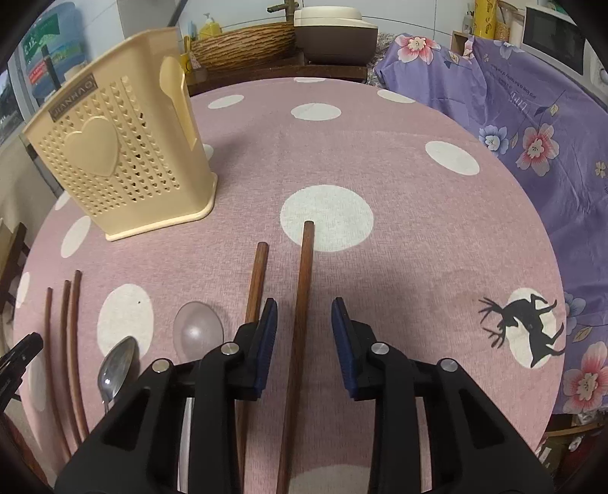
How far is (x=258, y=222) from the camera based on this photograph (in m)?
0.18

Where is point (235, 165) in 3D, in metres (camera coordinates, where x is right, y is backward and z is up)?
(-0.073, -0.230, 0.084)

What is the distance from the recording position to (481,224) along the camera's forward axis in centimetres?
16.5

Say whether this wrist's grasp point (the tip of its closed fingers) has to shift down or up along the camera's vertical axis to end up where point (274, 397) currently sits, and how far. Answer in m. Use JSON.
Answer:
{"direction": "down", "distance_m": 0.047}

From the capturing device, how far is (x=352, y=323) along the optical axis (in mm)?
95

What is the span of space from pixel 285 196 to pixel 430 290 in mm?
136

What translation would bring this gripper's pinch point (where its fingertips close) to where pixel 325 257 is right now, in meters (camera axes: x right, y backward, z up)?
(0.013, -0.029, 0.028)

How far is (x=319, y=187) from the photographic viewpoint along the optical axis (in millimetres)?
199

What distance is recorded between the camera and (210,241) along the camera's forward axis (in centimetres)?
17.4

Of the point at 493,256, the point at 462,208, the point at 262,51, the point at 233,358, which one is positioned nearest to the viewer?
the point at 233,358

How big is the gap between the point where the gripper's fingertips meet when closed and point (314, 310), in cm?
1.0

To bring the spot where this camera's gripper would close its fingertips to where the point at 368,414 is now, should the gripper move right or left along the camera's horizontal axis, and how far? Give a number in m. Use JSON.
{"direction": "right", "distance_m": 0.034}

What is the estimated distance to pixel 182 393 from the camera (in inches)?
2.33

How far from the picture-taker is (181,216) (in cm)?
18.5

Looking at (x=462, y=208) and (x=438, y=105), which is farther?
(x=438, y=105)

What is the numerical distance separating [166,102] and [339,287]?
0.17 m

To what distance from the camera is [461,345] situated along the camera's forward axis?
0.11 meters

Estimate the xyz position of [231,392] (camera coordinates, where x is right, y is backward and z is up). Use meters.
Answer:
(-0.023, -0.060, -0.046)

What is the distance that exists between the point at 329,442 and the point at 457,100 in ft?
2.52

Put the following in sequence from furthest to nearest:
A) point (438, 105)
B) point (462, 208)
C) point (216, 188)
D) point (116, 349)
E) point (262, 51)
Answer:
point (262, 51), point (438, 105), point (216, 188), point (462, 208), point (116, 349)

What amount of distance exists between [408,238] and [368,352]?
0.373ft

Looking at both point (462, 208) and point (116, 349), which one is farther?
point (462, 208)

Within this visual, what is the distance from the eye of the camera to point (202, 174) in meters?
0.18

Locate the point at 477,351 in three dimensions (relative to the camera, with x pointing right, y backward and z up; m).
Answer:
(0.112, -0.108, -0.068)

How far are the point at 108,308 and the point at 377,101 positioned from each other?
1.461ft

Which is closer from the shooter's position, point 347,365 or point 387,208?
point 347,365

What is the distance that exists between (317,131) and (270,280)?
0.646 feet
